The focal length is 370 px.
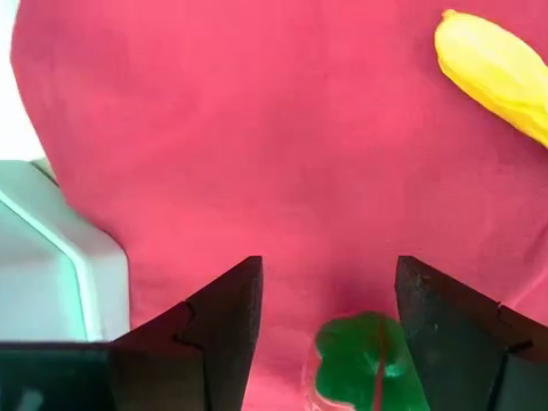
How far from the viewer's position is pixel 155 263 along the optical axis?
0.151 metres

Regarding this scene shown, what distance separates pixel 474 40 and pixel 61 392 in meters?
0.109

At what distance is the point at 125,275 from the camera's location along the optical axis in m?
0.160

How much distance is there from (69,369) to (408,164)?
9.9 cm

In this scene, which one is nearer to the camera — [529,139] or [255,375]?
[529,139]

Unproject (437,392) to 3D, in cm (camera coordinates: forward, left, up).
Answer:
(7.8, -3.6, -4.1)

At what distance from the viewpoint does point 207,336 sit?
0.204ft

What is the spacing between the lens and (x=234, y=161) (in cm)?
12.5

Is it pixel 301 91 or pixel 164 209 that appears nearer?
pixel 301 91

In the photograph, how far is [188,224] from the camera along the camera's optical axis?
13.8cm

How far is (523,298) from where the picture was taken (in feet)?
0.341

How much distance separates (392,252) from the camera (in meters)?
0.116

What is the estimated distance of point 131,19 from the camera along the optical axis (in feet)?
0.427

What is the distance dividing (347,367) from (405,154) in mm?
63

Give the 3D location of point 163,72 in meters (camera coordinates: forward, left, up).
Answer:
(0.129, 0.037, 0.045)

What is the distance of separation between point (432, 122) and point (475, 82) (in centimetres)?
1.5

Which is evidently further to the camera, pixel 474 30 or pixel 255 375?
pixel 255 375
